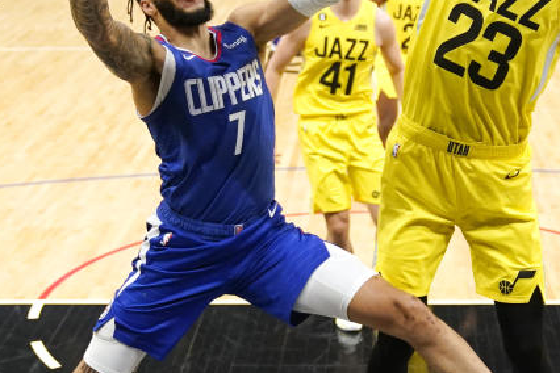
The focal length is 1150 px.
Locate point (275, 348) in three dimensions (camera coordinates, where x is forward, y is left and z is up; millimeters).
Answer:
(5658, 21, -797)

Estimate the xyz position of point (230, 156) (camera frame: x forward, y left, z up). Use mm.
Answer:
(3908, 167, 101)

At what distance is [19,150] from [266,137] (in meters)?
5.58

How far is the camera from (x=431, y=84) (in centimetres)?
391

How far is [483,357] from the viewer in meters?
5.40

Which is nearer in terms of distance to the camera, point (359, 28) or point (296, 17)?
point (296, 17)

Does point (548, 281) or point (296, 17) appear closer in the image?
point (296, 17)

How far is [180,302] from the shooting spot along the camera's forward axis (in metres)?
3.96

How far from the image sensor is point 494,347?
5533mm

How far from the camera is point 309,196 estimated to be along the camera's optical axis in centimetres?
797

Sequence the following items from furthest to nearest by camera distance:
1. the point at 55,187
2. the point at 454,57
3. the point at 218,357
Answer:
1. the point at 55,187
2. the point at 218,357
3. the point at 454,57

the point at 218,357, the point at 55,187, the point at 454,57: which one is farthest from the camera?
the point at 55,187

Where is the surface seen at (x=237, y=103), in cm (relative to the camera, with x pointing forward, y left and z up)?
(390, 14, 28)

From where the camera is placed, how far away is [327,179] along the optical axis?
5988mm

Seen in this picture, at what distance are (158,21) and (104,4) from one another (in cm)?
49

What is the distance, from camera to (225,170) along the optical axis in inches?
154

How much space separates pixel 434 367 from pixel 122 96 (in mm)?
7506

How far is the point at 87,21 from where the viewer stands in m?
3.43

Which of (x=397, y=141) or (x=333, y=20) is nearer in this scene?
(x=397, y=141)

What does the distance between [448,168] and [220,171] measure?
0.79 meters

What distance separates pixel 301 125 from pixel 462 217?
2.26m

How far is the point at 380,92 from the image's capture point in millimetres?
7632

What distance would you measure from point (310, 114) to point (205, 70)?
2.28m
